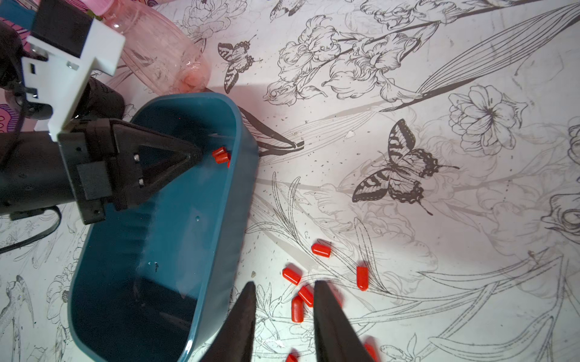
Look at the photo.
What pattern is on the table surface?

It has line-drawn flowers and leaves with dark butterflies.

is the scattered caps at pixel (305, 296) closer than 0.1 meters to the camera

No.

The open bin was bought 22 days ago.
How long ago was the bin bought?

The bin was bought 22 days ago.

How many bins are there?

One

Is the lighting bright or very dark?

Fairly bright

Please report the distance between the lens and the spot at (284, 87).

About 0.264 meters.

